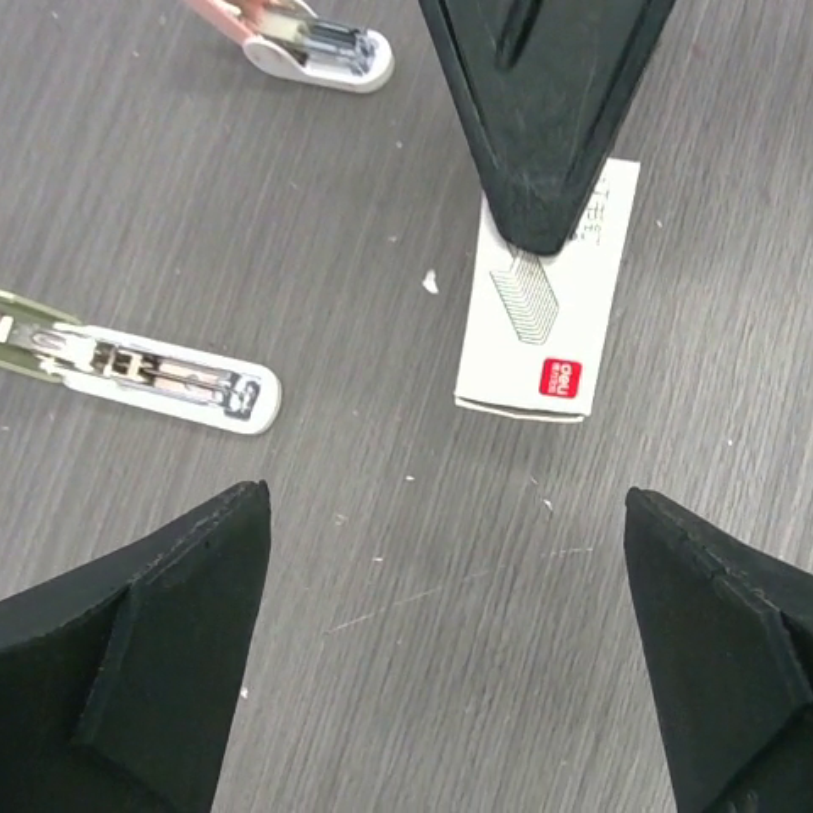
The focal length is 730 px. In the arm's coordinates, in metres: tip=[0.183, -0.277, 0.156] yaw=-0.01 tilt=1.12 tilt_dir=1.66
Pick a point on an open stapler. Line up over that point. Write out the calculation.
Open stapler: pixel (29, 331)
Where the gripper would land: (523, 541)
Error right in the image ≈ -0.192 m
Error up in the image ≈ 0.083 m
Image right, in the arm's axes = (cos(yaw), sin(yaw)) = (cos(-0.01), sin(-0.01)) = (1.000, -0.010)
Image up, in the arm's axes = (-sin(yaw), cos(yaw)) = (0.010, 1.000)
Move = error right * image right + error up * image up = -0.192 * (1.000, -0.010) + 0.083 * (0.010, 1.000) = (-0.191, 0.085) m
Goal = tip + move = (0.183, -0.277) + (-0.191, 0.085) = (-0.008, -0.192) m
Length of the move = sqrt((-0.191)^2 + 0.085^2) = 0.209 m
Already lined up (within 0.02 m)? 0.209 >= 0.02, so no
